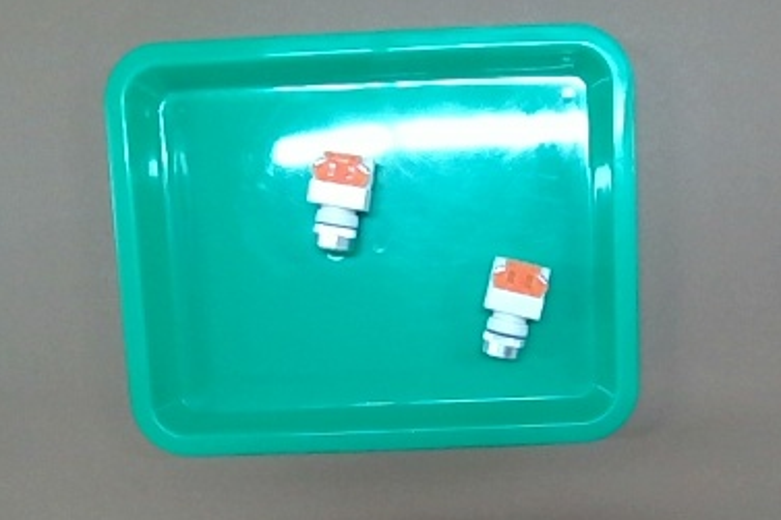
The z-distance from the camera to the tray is 547 millimeters.
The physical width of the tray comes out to 331 millimeters.
